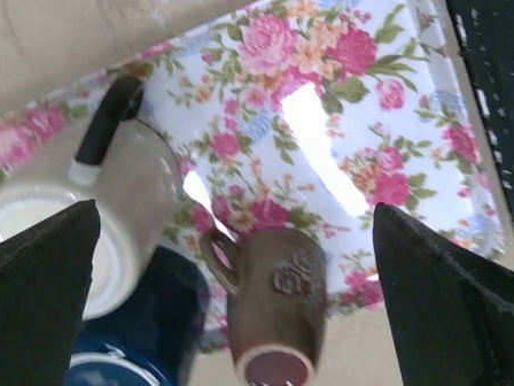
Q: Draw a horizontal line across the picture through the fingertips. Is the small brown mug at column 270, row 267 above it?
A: No.
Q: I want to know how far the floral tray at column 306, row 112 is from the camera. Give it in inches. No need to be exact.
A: 11 inches or so.
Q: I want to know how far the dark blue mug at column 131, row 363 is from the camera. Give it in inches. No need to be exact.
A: 10 inches or so.
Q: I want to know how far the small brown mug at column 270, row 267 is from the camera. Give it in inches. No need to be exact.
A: 11 inches or so.
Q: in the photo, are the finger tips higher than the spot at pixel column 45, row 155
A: No.
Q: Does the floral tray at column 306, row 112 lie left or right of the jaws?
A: Confirmed: right.
